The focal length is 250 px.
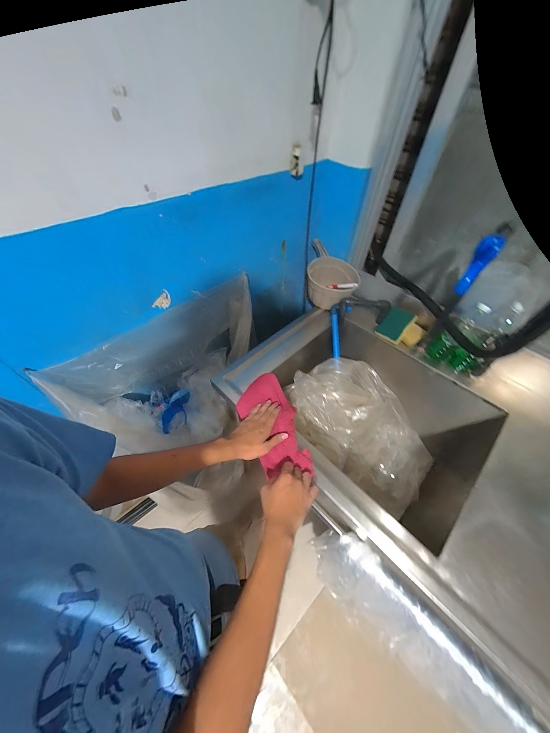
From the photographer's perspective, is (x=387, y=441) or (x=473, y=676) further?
(x=387, y=441)

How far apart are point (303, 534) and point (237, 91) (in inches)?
59.26

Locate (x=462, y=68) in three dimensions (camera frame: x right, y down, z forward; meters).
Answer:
(0.407, -0.648, 0.536)

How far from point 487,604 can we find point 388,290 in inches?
29.59

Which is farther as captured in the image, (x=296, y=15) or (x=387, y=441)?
(x=387, y=441)

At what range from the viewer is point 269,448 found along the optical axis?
1.757ft

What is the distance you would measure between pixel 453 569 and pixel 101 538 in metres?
0.570

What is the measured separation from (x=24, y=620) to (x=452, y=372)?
0.912 m

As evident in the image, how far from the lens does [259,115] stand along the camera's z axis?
52.3 centimetres

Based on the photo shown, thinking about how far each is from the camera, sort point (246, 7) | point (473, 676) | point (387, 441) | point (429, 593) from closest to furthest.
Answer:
1. point (246, 7)
2. point (429, 593)
3. point (473, 676)
4. point (387, 441)

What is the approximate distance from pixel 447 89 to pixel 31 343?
1.077m

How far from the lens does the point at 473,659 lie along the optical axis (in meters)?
0.566

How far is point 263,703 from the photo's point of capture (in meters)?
0.869

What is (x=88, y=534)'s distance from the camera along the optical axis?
21.4 cm

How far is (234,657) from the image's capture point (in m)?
0.275

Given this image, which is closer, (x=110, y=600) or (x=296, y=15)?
(x=110, y=600)

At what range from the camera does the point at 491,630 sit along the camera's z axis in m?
0.395

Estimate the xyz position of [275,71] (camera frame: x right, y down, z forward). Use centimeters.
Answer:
(0.0, -56.8, 47.5)

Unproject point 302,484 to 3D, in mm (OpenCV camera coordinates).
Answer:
(52, 225, 470)

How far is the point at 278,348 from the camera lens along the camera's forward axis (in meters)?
0.769

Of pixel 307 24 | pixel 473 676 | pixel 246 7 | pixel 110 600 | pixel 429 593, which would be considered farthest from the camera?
pixel 473 676

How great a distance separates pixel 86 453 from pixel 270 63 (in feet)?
2.356

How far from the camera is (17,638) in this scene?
0.147 meters
